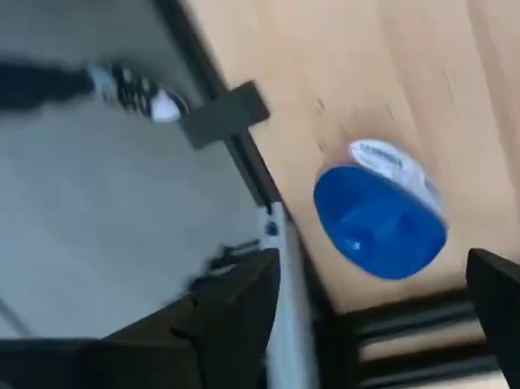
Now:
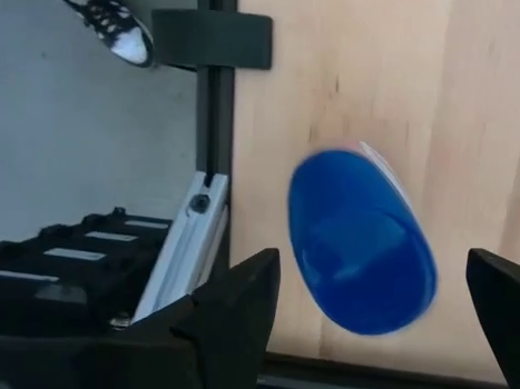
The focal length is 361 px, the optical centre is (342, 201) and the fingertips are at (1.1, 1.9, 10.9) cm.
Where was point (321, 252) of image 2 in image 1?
[349, 233]
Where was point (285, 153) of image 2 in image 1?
[310, 167]
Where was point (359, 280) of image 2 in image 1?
[383, 242]
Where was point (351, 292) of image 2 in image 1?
[381, 250]
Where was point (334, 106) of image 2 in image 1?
[326, 119]
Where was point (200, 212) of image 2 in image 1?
[275, 235]
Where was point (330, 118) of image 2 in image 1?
[328, 129]
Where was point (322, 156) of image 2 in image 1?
[329, 174]
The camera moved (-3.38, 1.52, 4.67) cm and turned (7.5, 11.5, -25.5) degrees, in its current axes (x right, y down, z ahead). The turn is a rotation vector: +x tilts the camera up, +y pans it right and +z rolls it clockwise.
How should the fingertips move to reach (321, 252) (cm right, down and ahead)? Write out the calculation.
In image 1: (349, 233)
Lens distortion: small
With the camera's turn undone = (349, 233) rotated by (-7.5, -11.5, 25.5) degrees = (252, 265)
Shift in x = 252 - 321 = -69 px
Pixels from centre = 252 - 342 = -90 px
Depth = (focal length * move right - pixels from centre * move ahead) / shift = (361 * (-3.38) - (-90) * 4.67) / (-69) = (-1220.18 - (-420.3)) / (-69) = -799.88 / (-69) = 11.6 cm
Right of the camera = (x - centre x) * depth / focal length = (321 - 342) * 11.6 / 361 = -0.7 cm
Down from the camera = (y - centre y) * depth / focal length = (252 - 201) * 11.6 / 361 = 1.6 cm
From the fingertips = (right, down, depth) - fingertips = (-0.7, 1.6, 11.6) - (1.1, 1.9, 10.9) = (-1.8, -0.3, 0.7) cm
Is that point where the fingertips would close? maybe
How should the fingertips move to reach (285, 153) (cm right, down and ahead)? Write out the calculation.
In image 1: (310, 167)
Lens distortion: small
With the camera's turn undone = (310, 167) rotated by (-7.5, -11.5, 25.5) degrees = (246, 186)
Shift in x = 246 - 285 = -39 px
Pixels from centre = 246 - 342 = -96 px
Depth = (focal length * move right - pixels from centre * move ahead) / shift = (361 * (-3.38) - (-96) * 4.67) / (-39) = (-1220.18 - (-448.32)) / (-39) = -771.86 / (-39) = 19.8 cm
Right of the camera = (x - centre x) * depth / focal length = (285 - 342) * 19.8 / 361 = -3.1 cm
Down from the camera = (y - centre y) * depth / focal length = (153 - 201) * 19.8 / 361 = -2.6 cm
From the fingertips = (right, down, depth) - fingertips = (-3.1, -2.6, 19.8) - (1.1, 1.9, 10.9) = (-4.2, -4.5, 8.9) cm
Is that point where the fingertips would close? no
